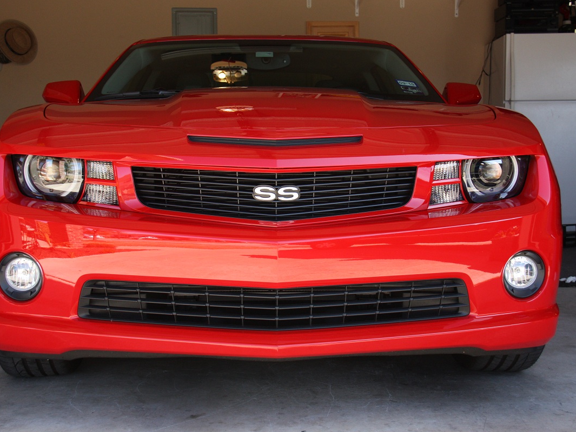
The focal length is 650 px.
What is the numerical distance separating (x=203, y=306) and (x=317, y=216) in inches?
15.2

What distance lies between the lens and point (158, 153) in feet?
5.56

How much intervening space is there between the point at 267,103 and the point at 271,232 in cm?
51

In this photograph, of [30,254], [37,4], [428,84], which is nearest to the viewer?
[30,254]

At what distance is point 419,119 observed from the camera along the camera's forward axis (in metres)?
1.92

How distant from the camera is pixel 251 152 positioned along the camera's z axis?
1684 millimetres

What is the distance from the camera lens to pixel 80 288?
65.8 inches

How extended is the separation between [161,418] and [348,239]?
74 centimetres

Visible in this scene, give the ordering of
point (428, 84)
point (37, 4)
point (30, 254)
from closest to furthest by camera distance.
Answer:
point (30, 254) → point (428, 84) → point (37, 4)

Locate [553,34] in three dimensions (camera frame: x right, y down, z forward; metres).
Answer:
(2.47, -1.69, 6.08)

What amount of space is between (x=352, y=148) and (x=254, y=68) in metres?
1.17

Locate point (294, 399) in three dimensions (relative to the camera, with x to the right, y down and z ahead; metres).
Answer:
(0.02, 0.55, 1.95)

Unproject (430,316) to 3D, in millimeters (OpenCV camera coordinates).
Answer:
(385, 270, 1753)

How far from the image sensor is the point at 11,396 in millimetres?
1974

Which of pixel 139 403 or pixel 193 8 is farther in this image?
pixel 193 8

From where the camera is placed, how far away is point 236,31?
6.81 meters

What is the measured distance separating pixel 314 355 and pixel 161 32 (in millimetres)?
5772

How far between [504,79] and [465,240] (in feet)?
16.4

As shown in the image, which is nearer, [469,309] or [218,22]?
[469,309]

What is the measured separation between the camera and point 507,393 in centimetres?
202

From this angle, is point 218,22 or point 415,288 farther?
point 218,22

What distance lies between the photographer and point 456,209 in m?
1.77

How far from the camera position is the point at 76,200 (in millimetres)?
1760
